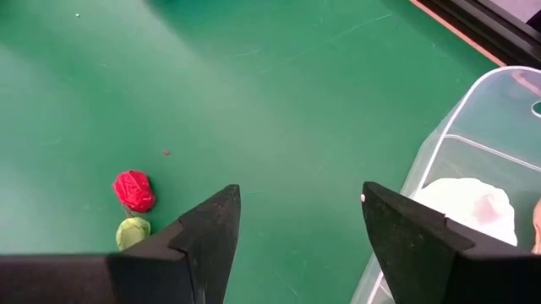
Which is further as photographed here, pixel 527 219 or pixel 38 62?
pixel 38 62

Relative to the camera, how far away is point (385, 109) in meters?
0.224

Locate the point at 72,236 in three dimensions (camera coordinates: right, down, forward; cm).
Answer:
(-17.2, 7.6, 23.7)

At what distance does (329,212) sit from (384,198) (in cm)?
12.5

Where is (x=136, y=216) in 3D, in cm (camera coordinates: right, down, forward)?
(-11.4, 5.6, 23.3)

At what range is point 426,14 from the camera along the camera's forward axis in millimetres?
241

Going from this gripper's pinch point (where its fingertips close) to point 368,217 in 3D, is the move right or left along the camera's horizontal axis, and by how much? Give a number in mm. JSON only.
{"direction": "right", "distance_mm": 25}

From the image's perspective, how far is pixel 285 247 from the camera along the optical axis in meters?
0.207

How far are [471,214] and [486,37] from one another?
6.28 inches

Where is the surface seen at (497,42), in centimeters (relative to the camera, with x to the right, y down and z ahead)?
(18.3, -8.7, 21.9)

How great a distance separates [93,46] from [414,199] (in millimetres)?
341

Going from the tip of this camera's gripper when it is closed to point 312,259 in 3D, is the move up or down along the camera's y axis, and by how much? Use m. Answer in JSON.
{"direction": "down", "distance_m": 0.062}

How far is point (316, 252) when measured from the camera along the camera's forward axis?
0.665 ft

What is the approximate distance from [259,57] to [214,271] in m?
0.217

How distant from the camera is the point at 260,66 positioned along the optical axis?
253mm

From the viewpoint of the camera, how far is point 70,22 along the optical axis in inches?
12.17

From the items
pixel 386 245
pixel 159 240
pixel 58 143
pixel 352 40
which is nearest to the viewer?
pixel 159 240

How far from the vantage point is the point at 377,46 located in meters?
0.240

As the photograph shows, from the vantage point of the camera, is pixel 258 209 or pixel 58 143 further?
pixel 58 143

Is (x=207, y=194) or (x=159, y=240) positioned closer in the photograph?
(x=159, y=240)

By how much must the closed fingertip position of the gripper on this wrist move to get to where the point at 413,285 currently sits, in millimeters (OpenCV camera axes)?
(28, 18, -36)

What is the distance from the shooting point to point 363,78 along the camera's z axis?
0.234 m

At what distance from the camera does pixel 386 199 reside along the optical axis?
87 millimetres

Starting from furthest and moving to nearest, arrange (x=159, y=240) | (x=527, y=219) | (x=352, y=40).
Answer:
(x=352, y=40), (x=527, y=219), (x=159, y=240)

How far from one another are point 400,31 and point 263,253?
22.2cm

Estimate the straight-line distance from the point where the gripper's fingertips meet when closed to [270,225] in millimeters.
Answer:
112

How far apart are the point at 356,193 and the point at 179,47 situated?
217 mm
